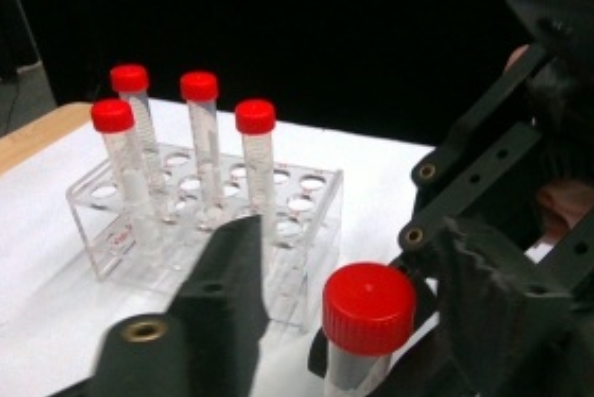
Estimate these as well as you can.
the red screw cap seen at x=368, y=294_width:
1.9 centimetres.
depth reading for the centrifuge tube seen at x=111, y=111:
24.0 centimetres.
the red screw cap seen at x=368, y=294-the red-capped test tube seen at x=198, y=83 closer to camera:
The red screw cap.
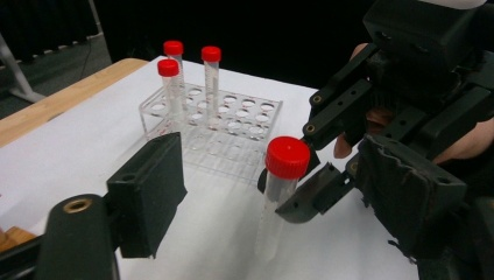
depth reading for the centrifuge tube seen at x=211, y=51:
28.5 centimetres.
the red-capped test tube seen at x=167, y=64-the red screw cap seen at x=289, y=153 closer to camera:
The red screw cap.
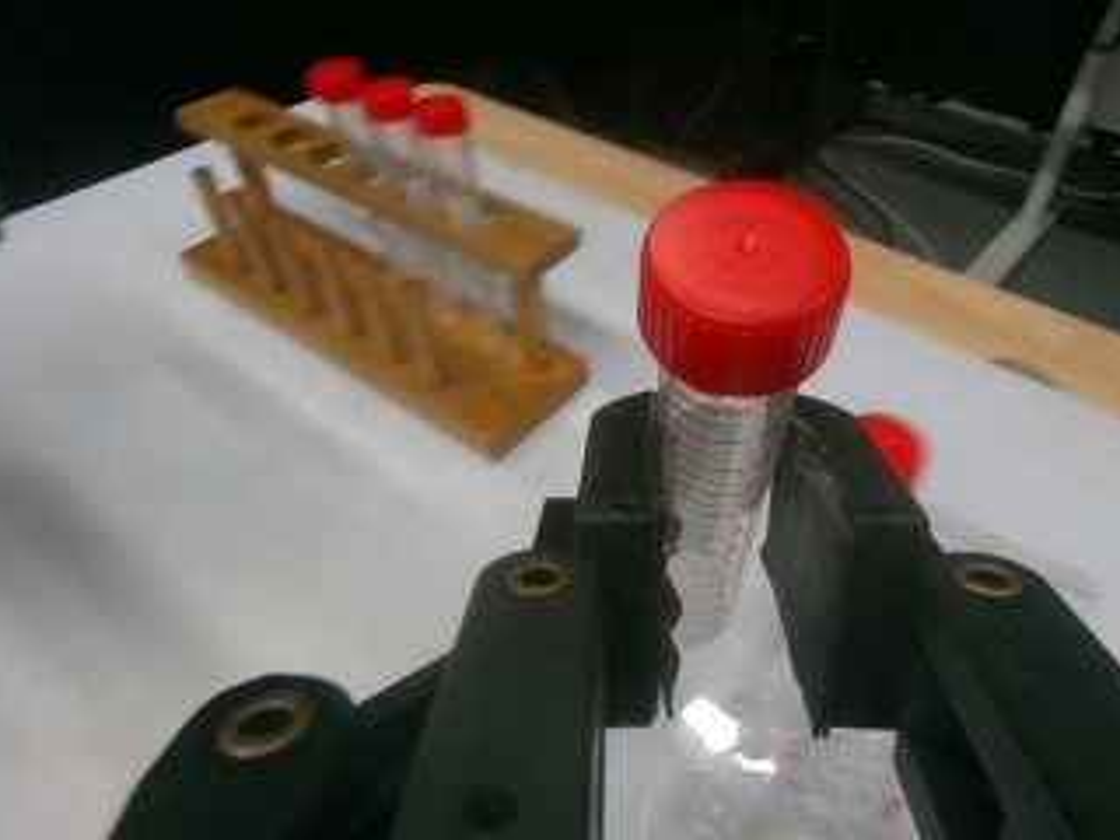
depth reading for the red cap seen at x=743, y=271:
6.1 centimetres.
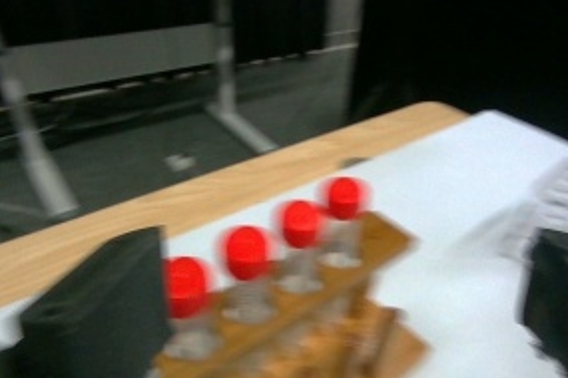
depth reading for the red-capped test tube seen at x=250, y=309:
18.7 centimetres.
